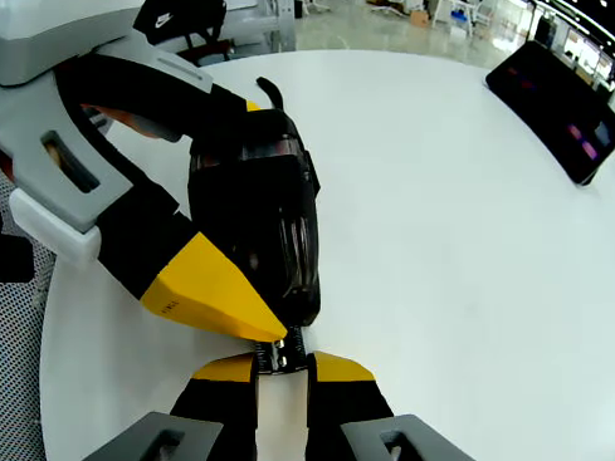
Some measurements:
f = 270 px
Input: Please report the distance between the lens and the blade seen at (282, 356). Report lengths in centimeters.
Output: 11.0 centimeters.
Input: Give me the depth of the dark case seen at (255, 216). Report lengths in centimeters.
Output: 9.4 centimeters.
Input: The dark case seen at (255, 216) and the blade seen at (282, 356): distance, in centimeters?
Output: 6.4 centimeters.
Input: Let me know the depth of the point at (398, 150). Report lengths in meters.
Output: 0.210 meters.
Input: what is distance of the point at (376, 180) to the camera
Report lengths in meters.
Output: 0.194 meters.
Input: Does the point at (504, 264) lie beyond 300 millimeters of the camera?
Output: No.
